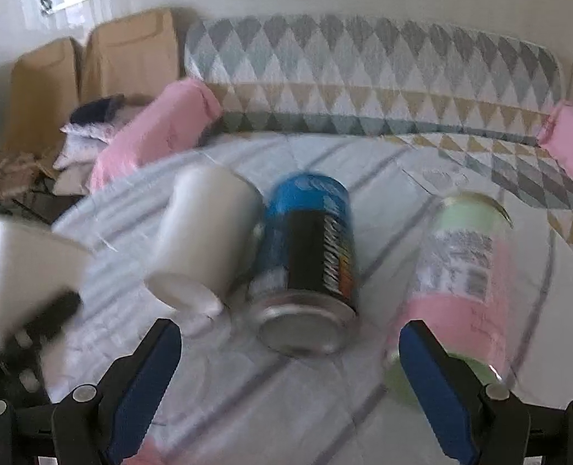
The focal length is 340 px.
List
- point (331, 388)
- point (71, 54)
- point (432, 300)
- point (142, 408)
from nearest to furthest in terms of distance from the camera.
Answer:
point (142, 408)
point (432, 300)
point (331, 388)
point (71, 54)

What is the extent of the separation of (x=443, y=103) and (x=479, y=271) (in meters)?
1.19

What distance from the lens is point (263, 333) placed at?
180mm

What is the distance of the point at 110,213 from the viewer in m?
0.31

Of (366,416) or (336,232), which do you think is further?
(336,232)

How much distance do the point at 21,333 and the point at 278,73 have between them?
3.900 ft

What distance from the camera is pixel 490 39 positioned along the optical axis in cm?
101.6

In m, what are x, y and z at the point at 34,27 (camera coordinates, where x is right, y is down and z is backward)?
(-1.318, -1.079, -1.156)

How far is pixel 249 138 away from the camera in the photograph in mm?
1195

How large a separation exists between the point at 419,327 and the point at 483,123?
1.33 m

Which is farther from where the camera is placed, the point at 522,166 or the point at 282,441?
the point at 522,166

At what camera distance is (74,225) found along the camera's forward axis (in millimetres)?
302

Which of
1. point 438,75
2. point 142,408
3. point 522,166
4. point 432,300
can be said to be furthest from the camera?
point 438,75

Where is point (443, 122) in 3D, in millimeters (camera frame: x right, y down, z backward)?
(593, -418, -1143)

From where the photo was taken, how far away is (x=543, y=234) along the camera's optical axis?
0.25 metres

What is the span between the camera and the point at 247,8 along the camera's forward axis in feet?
3.76

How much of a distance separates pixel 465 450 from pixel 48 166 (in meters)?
1.47

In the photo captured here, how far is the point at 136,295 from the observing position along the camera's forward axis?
9.15 inches

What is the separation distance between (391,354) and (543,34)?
66.52 inches

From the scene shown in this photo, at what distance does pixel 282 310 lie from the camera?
0.17 metres

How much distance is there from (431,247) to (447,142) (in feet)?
3.64

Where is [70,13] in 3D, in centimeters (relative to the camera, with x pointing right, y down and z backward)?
(-104.0, -106.3, -113.1)
